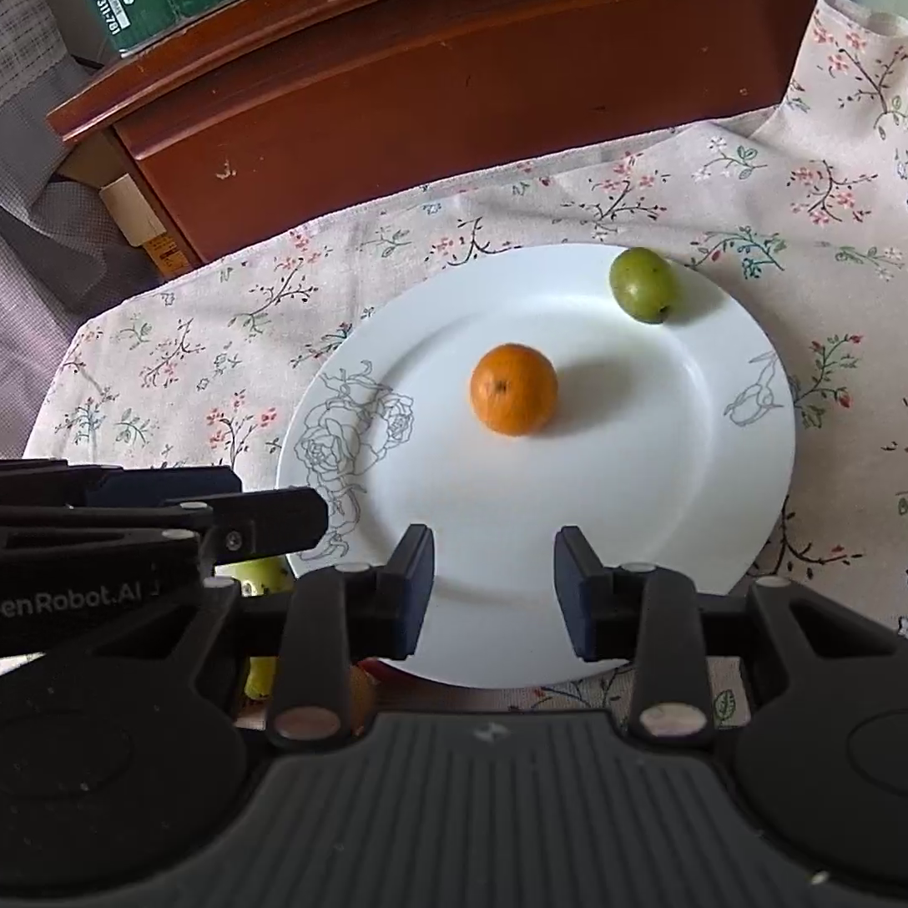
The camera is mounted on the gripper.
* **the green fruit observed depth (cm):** 24.9
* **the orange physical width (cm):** 3.4
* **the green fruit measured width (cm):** 3.2
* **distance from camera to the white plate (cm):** 22.2
